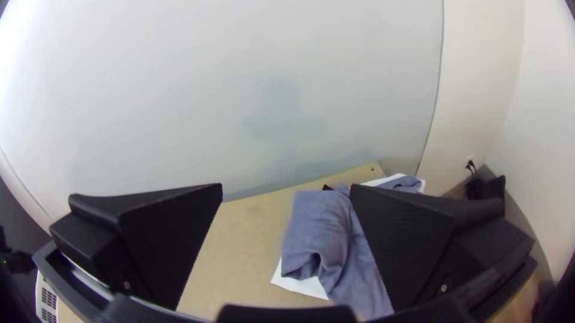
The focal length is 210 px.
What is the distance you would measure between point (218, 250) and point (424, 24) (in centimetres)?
70.6

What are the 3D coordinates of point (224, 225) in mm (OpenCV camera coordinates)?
(-143, 201, 421)

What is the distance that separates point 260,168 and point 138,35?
1.345 ft

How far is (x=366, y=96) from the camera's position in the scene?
451 mm

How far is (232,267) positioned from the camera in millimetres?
338

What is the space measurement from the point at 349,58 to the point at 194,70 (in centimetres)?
30.6

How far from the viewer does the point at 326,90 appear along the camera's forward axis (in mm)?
422

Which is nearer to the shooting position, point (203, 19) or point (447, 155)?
point (203, 19)

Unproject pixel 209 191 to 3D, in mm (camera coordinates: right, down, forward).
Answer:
(-36, 25, 89)

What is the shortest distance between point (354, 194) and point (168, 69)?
373mm

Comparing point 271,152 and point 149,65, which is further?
point 271,152

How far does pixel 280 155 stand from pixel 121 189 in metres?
0.49

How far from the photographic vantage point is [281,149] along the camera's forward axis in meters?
0.48

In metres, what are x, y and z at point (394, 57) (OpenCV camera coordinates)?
(0.247, -0.184, 0.407)

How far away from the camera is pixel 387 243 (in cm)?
6.8

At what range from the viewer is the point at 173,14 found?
268 mm

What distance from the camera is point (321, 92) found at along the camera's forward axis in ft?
1.39

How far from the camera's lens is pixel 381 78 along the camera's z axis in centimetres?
43.2

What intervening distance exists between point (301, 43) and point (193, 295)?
54.4 cm

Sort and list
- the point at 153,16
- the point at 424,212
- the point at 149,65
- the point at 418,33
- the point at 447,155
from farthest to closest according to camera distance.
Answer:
the point at 447,155, the point at 418,33, the point at 149,65, the point at 153,16, the point at 424,212

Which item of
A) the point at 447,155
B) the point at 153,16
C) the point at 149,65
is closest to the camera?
the point at 153,16

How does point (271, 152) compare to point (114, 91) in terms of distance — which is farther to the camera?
point (271, 152)

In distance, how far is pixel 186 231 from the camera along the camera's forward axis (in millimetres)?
68
